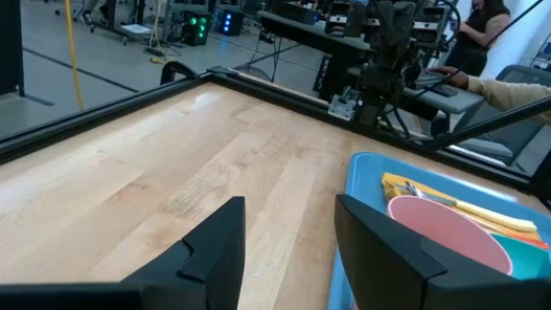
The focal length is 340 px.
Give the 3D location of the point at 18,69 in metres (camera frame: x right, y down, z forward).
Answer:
(-1.776, -0.588, 2.202)

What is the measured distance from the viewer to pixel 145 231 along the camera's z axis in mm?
312

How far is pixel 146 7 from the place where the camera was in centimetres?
388.5

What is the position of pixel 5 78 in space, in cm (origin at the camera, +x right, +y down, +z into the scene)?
(-179.4, -51.0, 211.6)

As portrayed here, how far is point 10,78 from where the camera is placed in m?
2.161

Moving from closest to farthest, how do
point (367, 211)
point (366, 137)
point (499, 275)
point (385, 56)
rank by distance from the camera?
point (499, 275)
point (367, 211)
point (385, 56)
point (366, 137)

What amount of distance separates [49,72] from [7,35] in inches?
21.54

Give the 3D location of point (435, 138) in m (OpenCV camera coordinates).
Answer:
(0.345, -0.035, 0.750)

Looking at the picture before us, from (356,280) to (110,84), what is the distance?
2956 millimetres

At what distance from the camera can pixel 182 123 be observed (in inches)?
21.14

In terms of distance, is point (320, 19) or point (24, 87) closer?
point (320, 19)

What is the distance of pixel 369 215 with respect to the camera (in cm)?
8.9

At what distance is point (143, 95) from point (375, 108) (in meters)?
0.472

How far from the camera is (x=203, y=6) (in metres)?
3.864

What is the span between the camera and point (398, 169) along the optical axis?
580 millimetres

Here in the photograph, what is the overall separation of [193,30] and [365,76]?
3.652m

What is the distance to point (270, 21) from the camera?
1319 millimetres

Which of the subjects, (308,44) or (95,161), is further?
(308,44)

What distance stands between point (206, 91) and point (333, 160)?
1.013ft

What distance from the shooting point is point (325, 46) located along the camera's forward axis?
1266 millimetres

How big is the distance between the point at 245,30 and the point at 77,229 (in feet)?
15.655

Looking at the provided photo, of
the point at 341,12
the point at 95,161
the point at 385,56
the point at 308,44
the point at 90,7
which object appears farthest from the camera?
the point at 90,7

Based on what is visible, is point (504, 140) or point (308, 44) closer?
point (308, 44)
